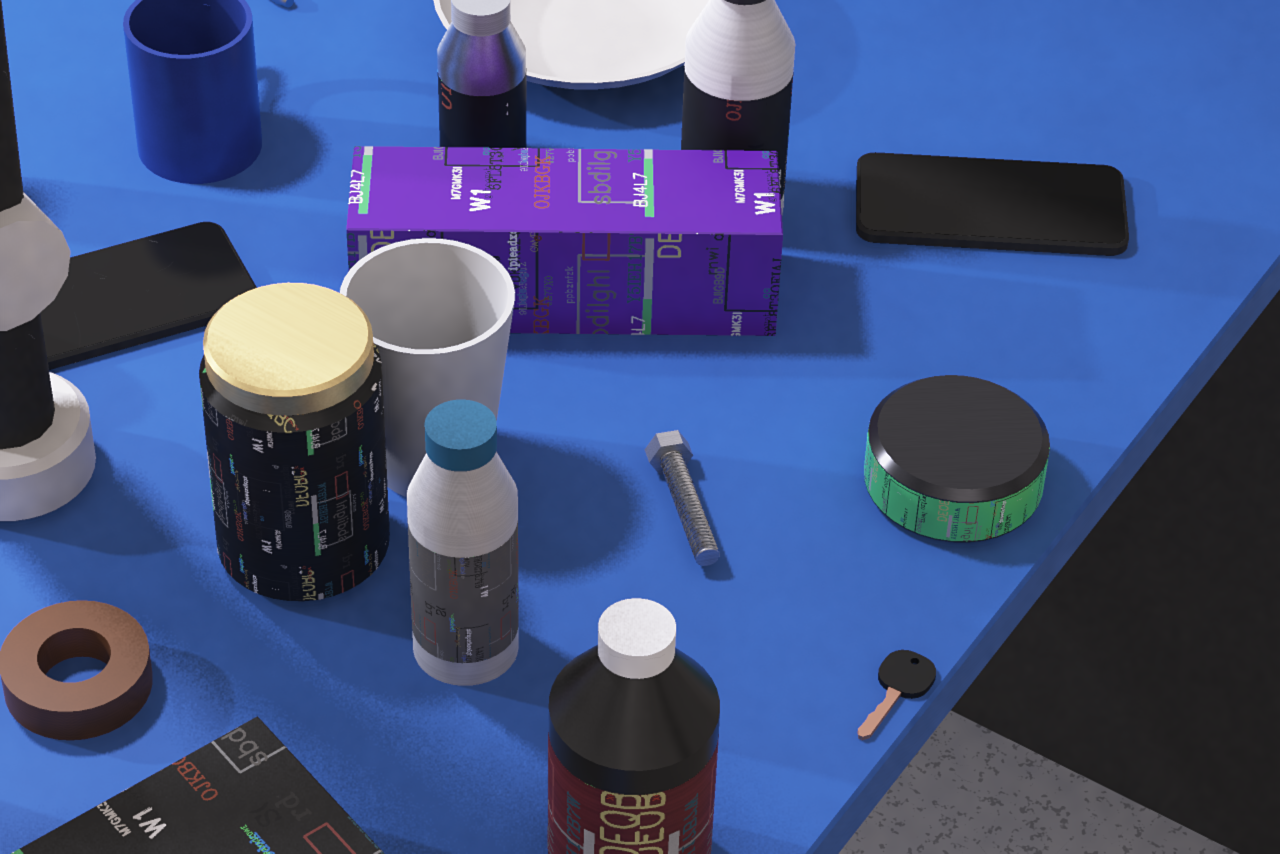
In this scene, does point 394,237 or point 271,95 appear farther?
point 271,95

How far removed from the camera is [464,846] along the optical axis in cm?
126.4

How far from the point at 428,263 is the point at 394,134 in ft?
0.768

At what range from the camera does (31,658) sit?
4.294 feet

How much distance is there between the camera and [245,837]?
1196 millimetres

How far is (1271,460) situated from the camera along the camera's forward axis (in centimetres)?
214.1

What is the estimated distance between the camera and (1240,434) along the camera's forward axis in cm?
214.3

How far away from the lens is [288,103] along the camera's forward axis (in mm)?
1626

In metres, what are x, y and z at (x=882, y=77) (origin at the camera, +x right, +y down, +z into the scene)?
(0.134, -0.193, 1.656)

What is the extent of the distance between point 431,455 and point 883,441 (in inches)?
9.76

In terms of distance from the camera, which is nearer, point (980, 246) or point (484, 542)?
point (484, 542)

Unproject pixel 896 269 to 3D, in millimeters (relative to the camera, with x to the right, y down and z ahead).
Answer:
(131, -81, 1539)

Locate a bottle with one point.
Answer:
(463, 549)

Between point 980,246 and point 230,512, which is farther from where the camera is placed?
point 980,246

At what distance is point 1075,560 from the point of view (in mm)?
2318

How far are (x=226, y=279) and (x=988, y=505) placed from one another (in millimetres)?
405

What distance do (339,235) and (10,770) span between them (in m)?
0.376

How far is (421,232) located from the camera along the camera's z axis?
145.0 cm
